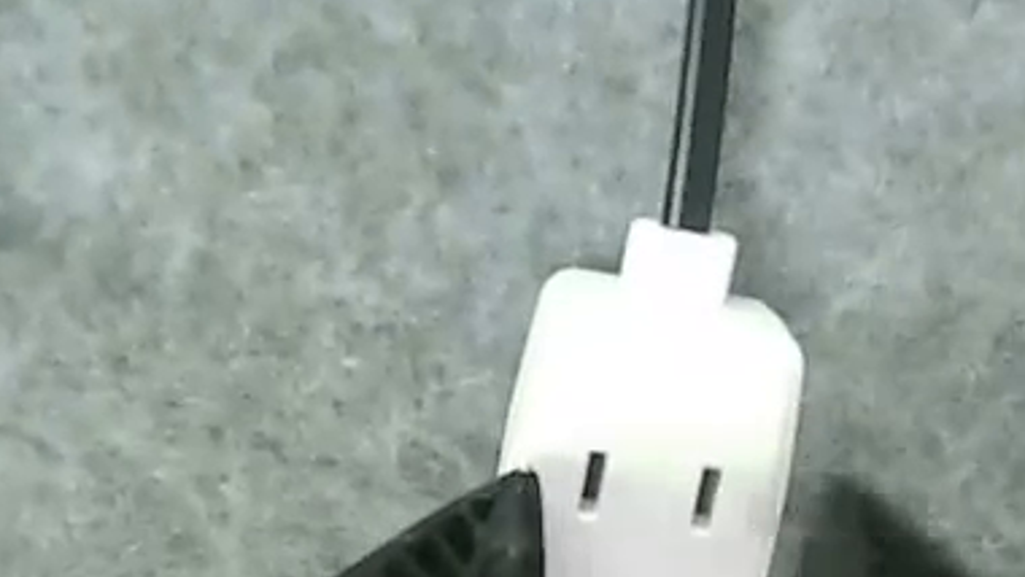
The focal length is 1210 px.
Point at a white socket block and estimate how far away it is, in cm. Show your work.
Position in the image: (667, 381)
Endpoints: (500, 462), (782, 509)
Size in the image = sqrt((782 - 500)^2 + (509 - 462)^2) = 286 px
Real size ≈ 3.1 cm
Depth = focal length * real size / size in the image = 1210 * 3.1 / 286 = 13.1 cm
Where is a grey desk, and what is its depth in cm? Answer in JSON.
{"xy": [87, 79], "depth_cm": 13.1}
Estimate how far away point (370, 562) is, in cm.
11.1
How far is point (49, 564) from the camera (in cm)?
14.3
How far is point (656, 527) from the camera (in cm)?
12.9
